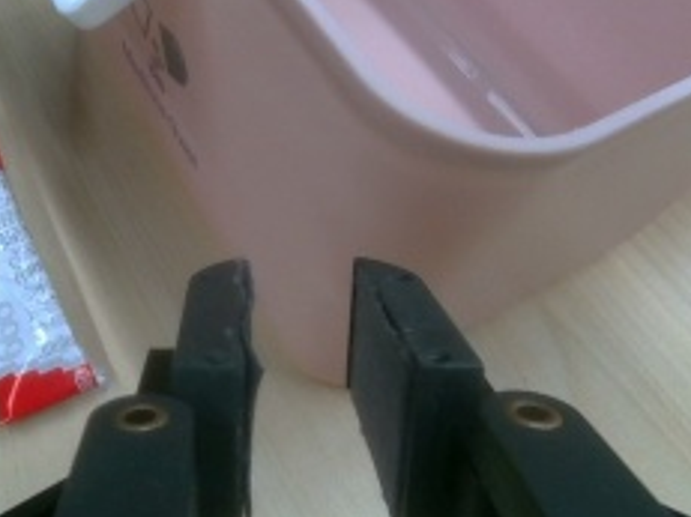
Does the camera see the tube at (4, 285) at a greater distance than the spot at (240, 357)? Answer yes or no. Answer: Yes.
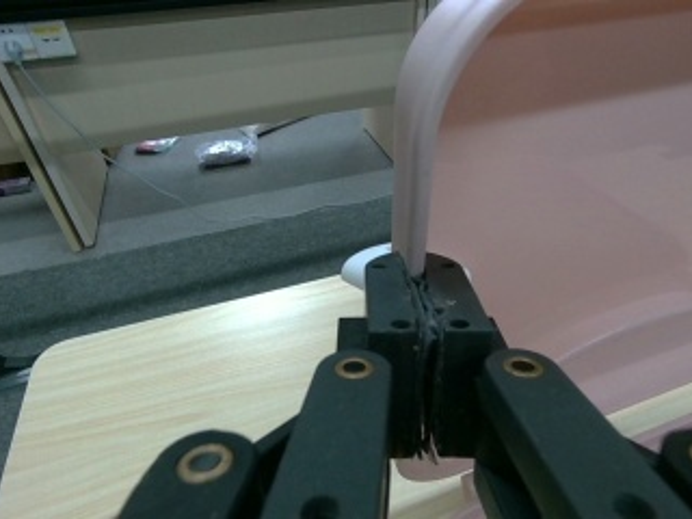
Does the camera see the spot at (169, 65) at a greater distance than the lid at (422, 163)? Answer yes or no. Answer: Yes.
